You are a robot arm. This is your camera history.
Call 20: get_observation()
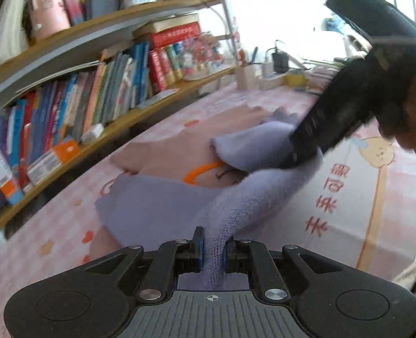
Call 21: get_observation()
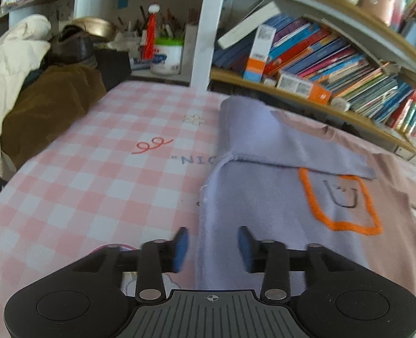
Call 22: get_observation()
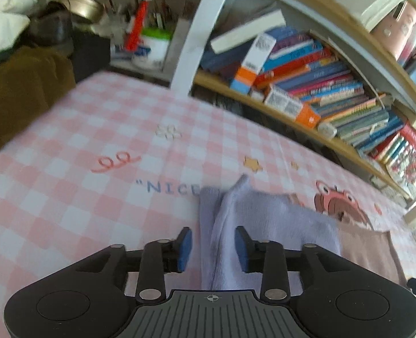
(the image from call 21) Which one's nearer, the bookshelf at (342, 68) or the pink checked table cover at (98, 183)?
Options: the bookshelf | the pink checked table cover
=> the pink checked table cover
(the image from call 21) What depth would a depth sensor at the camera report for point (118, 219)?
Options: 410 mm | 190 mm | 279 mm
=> 190 mm
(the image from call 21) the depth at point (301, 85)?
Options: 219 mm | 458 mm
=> 458 mm
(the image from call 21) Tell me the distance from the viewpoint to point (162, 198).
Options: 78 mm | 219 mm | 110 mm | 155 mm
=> 219 mm
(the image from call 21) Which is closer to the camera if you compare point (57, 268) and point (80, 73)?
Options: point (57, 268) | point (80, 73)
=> point (57, 268)
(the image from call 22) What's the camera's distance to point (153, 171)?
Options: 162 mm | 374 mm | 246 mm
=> 246 mm
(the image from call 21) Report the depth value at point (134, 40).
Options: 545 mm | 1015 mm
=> 545 mm
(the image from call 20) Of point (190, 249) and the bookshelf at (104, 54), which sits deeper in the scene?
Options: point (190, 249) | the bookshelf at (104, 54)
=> the bookshelf at (104, 54)
